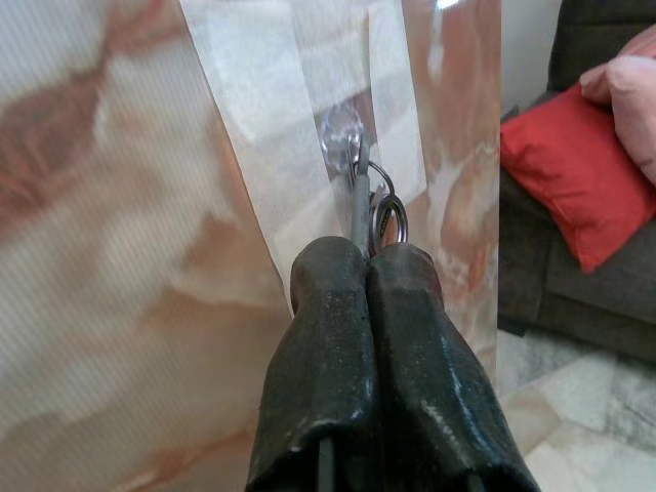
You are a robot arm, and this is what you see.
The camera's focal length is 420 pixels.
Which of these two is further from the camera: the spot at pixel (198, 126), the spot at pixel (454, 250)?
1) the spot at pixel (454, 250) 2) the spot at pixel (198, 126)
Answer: 1) the spot at pixel (454, 250)
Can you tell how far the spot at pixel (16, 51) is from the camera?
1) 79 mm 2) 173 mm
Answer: 1) 79 mm
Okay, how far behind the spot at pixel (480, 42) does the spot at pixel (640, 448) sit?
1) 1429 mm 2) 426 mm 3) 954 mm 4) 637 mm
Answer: 4) 637 mm
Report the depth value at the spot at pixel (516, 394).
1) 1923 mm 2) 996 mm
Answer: 2) 996 mm
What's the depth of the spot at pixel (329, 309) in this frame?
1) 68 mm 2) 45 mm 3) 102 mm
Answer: 1) 68 mm
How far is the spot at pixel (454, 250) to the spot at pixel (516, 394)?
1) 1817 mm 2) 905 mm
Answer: 2) 905 mm
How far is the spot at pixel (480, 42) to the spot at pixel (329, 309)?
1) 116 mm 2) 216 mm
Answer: 2) 216 mm
